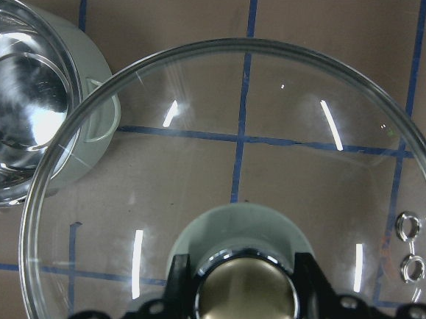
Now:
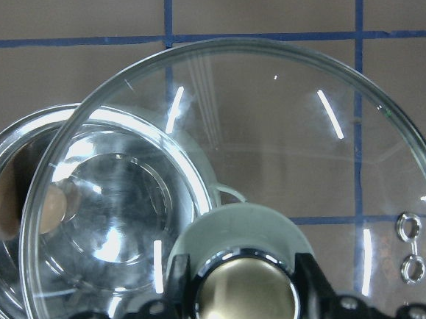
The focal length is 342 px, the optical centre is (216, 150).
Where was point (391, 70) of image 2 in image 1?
[283, 5]
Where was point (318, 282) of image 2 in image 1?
on the gripper
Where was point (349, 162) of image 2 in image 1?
[236, 86]
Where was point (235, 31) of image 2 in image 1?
out of view
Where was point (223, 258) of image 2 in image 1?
moved
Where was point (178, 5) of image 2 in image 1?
out of view
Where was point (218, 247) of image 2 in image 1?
moved
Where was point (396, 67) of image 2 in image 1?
[287, 2]
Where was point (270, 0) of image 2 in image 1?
out of view
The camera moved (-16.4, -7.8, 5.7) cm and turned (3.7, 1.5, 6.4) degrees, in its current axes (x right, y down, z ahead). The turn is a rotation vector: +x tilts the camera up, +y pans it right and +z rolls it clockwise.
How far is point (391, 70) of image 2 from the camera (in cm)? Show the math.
Match in image 1: (283, 5)
Lens distortion: small
Without the rotation = (283, 5) rotated by (-3.7, -1.5, -6.4) degrees = (257, 25)
Parallax in x = 257 - 391 = -134 px
Pixels from centre = 257 - 216 = 41 px
Depth = (focal length · move right - pixels from centre · move ahead) / parallax = (342 · (-16.4) - 41 · 5.7) / (-134) = (-5608.8 - 233.7) / (-134) = -5842.5 / (-134) = 43.6 cm
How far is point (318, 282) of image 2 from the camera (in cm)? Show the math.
Match in image 1: it moves with the camera, so can't triangulate
Depth by eye ≈ 12.8 cm
